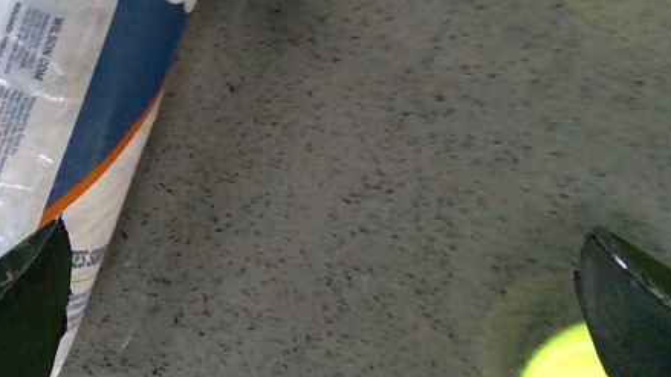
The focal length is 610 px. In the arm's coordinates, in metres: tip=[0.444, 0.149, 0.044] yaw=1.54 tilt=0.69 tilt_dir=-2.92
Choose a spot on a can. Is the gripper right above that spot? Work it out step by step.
Can: pixel (34, 109)
Where the gripper would land: (351, 212)
Error right in the image ≈ -0.093 m
Error up in the image ≈ 0.032 m
Image right, in the arm's axes = (cos(yaw), sin(yaw)) = (cos(1.54), sin(1.54)) = (0.031, 1.000)
Image up, in the arm's axes = (-sin(yaw), cos(yaw)) = (-1.000, 0.031)
Move = error right · image right + error up · image up = -0.093 · (0.031, 1.000) + 0.032 · (-1.000, 0.031) = (-0.035, -0.092) m
Goal = tip + move = (0.444, 0.149) + (-0.035, -0.092) = (0.409, 0.057) m
Distance to move = √((-0.035)² + (-0.092)²) = 0.098 m
Lined up (within 0.02 m)? 0.098 ≥ 0.02, so no
